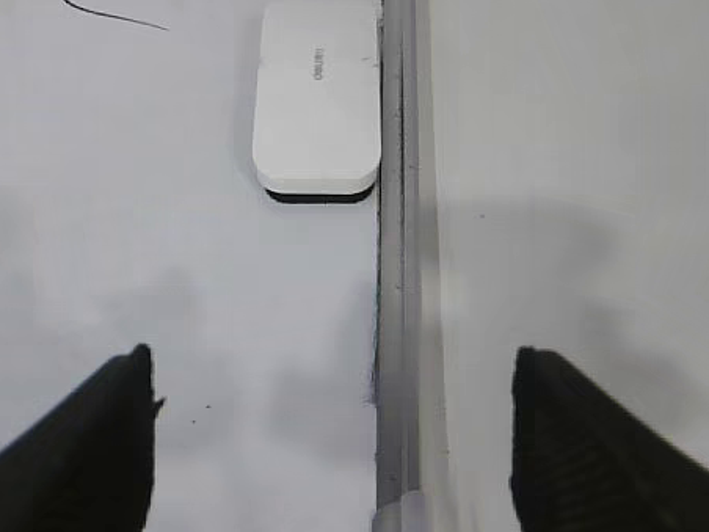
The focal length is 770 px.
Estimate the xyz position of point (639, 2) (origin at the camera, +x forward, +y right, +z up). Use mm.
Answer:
(476, 175, 162)

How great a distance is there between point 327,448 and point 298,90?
0.191 m

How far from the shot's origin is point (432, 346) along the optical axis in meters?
0.348

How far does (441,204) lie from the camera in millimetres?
390

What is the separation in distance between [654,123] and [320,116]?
0.183 m

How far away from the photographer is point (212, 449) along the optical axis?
316mm

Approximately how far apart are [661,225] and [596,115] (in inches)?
2.99

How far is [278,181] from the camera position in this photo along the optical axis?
37.5cm

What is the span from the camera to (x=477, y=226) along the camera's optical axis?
38.4 cm

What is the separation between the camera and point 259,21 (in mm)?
456

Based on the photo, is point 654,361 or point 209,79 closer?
point 654,361

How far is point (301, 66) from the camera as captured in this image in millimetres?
417

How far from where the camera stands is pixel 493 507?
31.1cm

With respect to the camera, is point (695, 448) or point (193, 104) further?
point (193, 104)

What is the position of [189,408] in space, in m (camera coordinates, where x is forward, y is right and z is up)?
(0.326, -0.070, -0.060)

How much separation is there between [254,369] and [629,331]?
17.0cm
